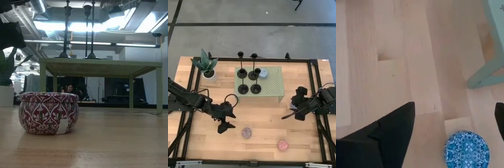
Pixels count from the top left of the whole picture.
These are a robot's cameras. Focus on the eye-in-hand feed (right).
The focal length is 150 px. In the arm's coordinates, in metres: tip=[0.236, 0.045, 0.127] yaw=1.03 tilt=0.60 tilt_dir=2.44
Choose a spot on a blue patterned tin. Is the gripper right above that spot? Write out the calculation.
Blue patterned tin: pixel (466, 149)
Going straight down, the gripper lands at: (439, 114)
Gap right in the image ≈ 0.033 m
Gap up in the image ≈ -0.047 m
Image right, in the arm's axes = (cos(yaw), sin(yaw)) = (cos(1.03), sin(1.03)) = (0.515, 0.857)
Image up, in the arm's axes = (-sin(yaw), cos(yaw)) = (-0.857, 0.515)
Move = gap right * image right + gap up * image up = 0.033 * (0.515, 0.857) + (-0.047) * (-0.857, 0.515) = (0.057, 0.004) m
Target = tip + move = (0.236, 0.045) + (0.057, 0.004) = (0.293, 0.049) m
Distance to move = sqrt(0.057^2 + 0.004^2) = 0.057 m
Lined up (within 0.02 m)? 0.057 >= 0.02, so no
